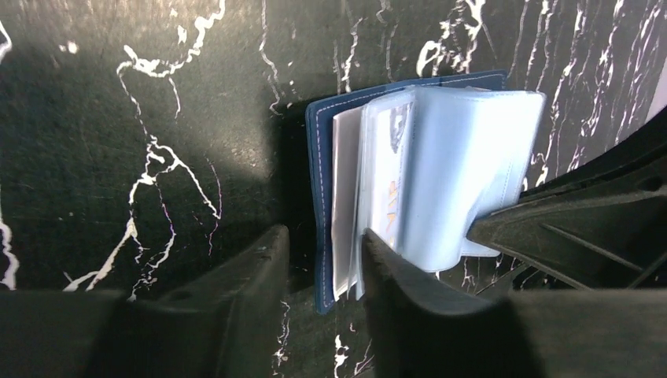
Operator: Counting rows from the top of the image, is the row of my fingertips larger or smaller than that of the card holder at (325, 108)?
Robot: The row number is larger for the fingertips.
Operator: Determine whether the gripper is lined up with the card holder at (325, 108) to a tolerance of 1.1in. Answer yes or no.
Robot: no
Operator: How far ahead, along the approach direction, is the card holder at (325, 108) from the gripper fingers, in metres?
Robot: 0.031m in the pointing direction.
